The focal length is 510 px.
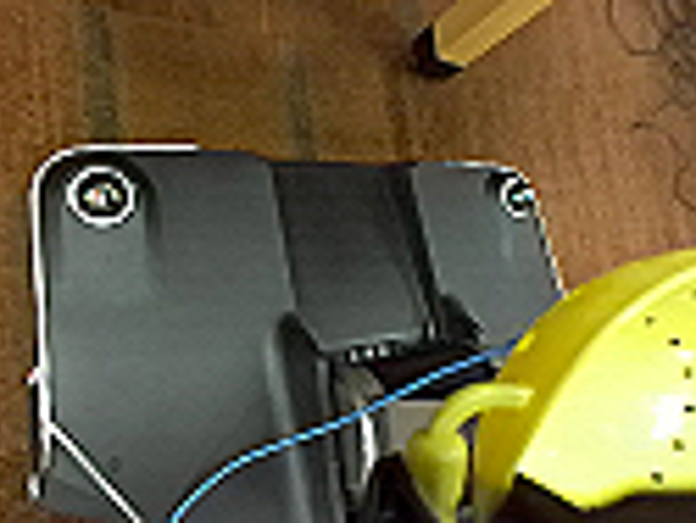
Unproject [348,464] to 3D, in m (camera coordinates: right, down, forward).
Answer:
(0.000, 0.181, 0.449)

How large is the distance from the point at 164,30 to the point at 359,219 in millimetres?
483

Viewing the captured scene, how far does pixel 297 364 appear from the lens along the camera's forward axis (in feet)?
1.604

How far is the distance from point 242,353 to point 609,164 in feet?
4.031

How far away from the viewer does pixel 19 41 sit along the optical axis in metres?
0.718

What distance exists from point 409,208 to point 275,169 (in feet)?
0.579

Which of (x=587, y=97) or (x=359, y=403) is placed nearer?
(x=359, y=403)

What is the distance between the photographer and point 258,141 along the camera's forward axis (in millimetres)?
873

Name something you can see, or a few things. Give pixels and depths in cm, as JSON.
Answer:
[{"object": "yellow bowl", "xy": [682, 392], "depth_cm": 15.1}]

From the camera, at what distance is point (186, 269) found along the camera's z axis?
1.611 ft

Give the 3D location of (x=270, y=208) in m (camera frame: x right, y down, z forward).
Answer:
(-0.084, -0.057, 0.544)

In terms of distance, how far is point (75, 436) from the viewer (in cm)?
41.9

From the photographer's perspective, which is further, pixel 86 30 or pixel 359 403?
pixel 86 30

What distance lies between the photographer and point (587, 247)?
49.32 inches

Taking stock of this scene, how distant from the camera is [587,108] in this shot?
1338 millimetres

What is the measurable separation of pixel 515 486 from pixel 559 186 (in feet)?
4.027

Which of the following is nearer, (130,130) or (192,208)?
(192,208)

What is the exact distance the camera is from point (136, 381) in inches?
17.67
